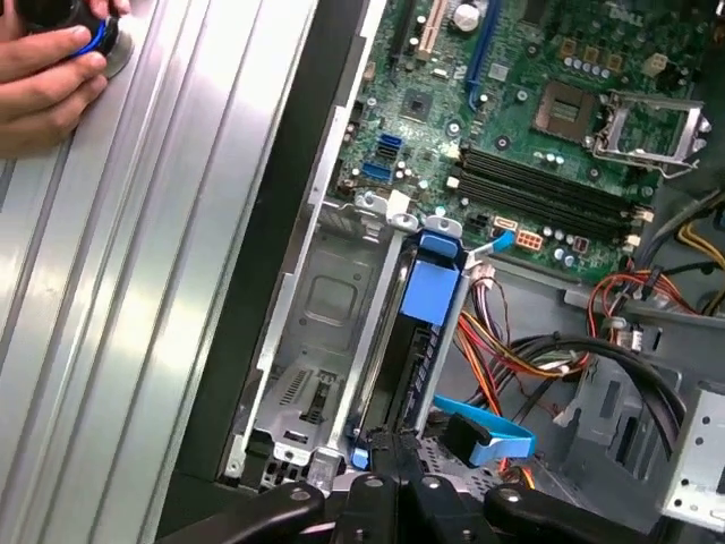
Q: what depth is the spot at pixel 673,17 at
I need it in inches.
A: 13.6 in.
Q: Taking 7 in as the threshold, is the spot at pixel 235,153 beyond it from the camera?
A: Yes.
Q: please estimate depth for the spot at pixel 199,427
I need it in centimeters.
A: 19.5 cm.
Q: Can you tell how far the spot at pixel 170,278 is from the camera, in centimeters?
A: 37.0 cm.
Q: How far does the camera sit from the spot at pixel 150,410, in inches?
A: 14.7 in.
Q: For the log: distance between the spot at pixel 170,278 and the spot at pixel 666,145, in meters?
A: 0.413 m.
